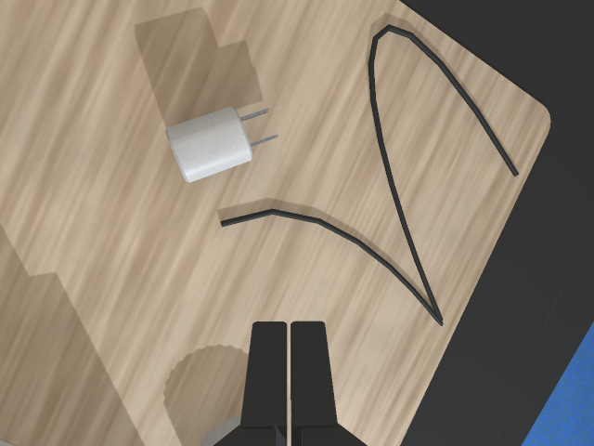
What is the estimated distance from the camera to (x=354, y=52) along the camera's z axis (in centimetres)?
19.7

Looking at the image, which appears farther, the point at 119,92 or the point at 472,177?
the point at 472,177

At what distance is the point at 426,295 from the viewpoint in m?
0.23

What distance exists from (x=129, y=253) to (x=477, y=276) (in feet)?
0.69

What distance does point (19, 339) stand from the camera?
0.17 meters

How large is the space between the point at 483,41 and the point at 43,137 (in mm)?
239

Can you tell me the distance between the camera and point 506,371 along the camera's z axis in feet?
0.85

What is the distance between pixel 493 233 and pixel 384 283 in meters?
0.08

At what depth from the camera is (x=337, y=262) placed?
21.2 centimetres

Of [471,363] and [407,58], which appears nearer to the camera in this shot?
[407,58]

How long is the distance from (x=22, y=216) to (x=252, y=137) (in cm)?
11.2

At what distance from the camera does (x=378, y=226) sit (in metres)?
0.22

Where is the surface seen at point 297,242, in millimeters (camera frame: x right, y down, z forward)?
(0, 11, 204)

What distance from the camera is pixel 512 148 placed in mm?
233

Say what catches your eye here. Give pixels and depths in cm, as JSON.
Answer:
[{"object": "plug", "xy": [212, 143], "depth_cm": 16.3}]

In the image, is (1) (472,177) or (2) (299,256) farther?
(1) (472,177)

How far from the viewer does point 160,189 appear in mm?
182

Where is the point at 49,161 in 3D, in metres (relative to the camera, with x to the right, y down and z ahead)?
(-0.112, -0.028, 0.168)
